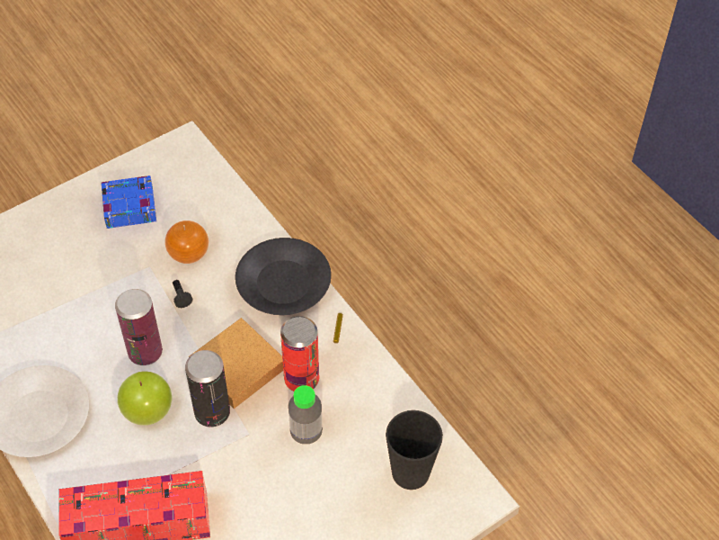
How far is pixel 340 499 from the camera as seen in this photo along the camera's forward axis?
67.68 inches

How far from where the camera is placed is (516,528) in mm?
2386

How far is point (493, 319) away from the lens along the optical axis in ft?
8.782

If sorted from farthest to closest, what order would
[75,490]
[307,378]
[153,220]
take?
[153,220], [307,378], [75,490]

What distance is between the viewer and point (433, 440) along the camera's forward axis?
1695 mm

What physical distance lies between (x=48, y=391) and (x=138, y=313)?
7.99 inches

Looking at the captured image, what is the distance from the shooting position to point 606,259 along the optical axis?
2778mm

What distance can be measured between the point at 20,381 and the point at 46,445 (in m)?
0.119

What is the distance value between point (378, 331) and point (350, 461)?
2.997ft

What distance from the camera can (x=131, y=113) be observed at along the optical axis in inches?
119.44

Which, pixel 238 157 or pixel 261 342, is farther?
pixel 238 157

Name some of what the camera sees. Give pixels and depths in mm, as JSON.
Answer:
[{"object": "cup", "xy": [412, 444], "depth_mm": 1734}, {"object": "box", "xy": [128, 202], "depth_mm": 2001}]

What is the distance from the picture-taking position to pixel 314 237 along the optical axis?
2809mm

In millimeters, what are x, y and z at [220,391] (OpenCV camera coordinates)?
(-196, 170, 1715)

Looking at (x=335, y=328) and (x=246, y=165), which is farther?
(x=246, y=165)

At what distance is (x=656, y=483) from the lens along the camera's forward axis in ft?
8.024

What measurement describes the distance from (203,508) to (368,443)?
0.271 m

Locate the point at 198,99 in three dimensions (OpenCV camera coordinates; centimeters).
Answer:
(-40.6, -42.9, 306.5)
